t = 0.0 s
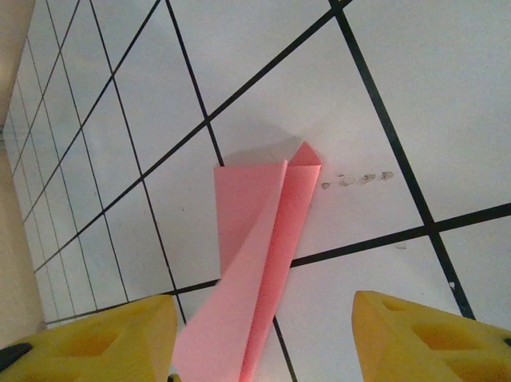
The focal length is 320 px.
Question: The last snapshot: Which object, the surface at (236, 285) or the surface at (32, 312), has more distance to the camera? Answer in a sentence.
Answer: That would be the surface at (32, 312).

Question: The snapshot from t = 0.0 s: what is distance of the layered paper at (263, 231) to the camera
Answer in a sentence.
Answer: Its depth is about 17.6 cm.

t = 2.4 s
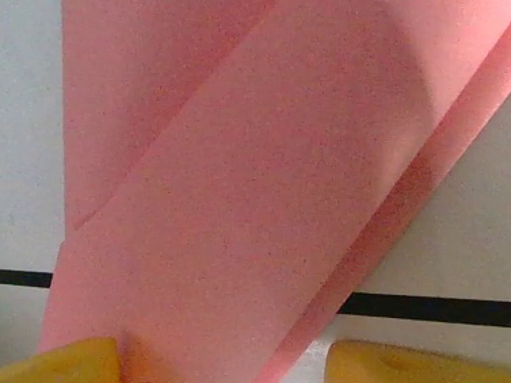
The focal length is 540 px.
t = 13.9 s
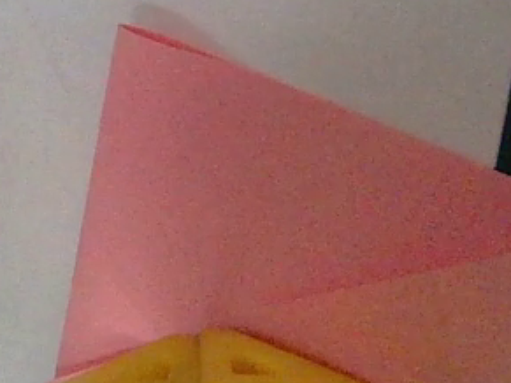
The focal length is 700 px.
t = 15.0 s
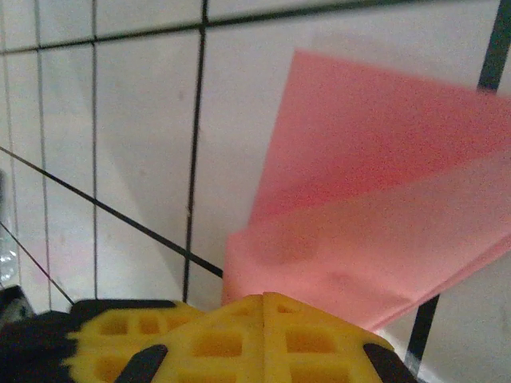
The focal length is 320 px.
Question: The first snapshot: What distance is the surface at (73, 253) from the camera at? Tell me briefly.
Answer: 42.5 cm or so.

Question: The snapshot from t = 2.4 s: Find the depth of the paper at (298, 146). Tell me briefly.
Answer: Estimated at 7.4 cm.

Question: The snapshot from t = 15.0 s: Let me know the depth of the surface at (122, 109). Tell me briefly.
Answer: About 17.4 cm from the camera.

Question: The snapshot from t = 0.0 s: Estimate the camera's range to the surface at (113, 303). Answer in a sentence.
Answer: It's roughly 35.0 cm from the lens.

